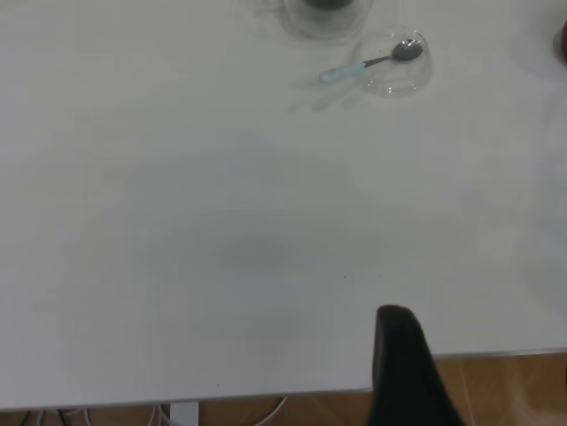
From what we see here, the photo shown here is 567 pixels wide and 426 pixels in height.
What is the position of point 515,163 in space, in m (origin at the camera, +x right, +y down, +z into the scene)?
(0.221, -0.055, 0.537)

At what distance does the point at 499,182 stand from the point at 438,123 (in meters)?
0.09

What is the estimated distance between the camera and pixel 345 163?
535mm

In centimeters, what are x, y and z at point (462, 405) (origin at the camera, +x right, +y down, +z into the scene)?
(39.3, 42.1, 124.1)

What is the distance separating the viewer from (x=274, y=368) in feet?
1.48

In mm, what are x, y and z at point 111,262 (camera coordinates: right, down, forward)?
(-160, 38, 488)

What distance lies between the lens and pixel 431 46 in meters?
0.60

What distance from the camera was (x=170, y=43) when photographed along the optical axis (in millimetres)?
597

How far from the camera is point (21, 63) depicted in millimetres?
581

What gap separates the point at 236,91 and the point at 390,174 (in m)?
0.18

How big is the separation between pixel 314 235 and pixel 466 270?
13.9 cm

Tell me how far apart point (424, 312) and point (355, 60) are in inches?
11.20

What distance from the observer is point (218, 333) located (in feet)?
1.52

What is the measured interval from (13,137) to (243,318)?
0.29 metres

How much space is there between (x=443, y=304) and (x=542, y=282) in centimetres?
9.2

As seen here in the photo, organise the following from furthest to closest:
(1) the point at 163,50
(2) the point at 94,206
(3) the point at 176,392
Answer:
(1) the point at 163,50
(2) the point at 94,206
(3) the point at 176,392

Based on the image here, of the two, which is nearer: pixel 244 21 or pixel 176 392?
pixel 176 392

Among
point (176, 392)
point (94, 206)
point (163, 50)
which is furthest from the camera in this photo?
point (163, 50)

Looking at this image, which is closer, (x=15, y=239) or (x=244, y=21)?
(x=15, y=239)

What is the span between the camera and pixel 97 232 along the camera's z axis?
1.640ft

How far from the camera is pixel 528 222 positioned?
0.51 m

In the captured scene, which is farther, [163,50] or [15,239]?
[163,50]

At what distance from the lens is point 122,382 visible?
445 millimetres
